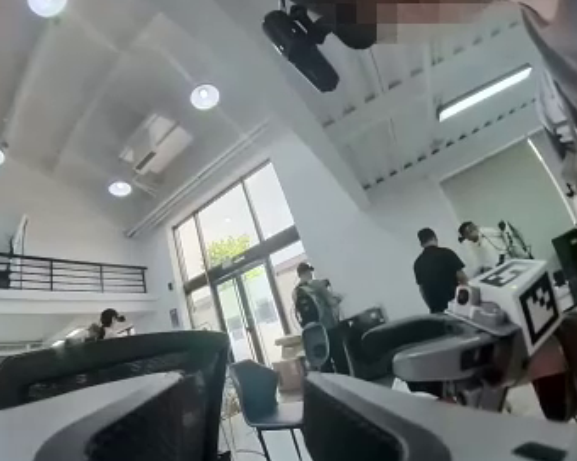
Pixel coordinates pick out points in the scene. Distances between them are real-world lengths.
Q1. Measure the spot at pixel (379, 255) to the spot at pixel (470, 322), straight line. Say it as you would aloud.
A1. three hundred ninety-four centimetres

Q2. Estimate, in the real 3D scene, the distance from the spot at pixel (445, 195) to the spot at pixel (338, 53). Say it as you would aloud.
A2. two hundred ninety-nine centimetres

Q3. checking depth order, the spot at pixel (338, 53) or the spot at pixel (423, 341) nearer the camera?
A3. the spot at pixel (423, 341)

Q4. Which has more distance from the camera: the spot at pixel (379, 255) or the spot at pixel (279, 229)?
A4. the spot at pixel (279, 229)

